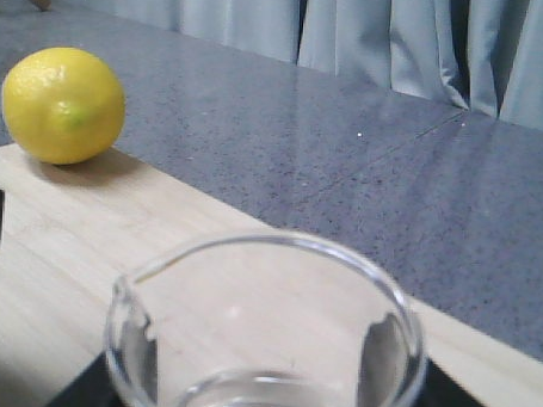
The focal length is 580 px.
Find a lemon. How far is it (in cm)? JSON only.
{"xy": [63, 100], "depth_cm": 29.9}
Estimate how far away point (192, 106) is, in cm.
50.6
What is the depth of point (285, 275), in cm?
11.6
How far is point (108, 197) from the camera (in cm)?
31.1
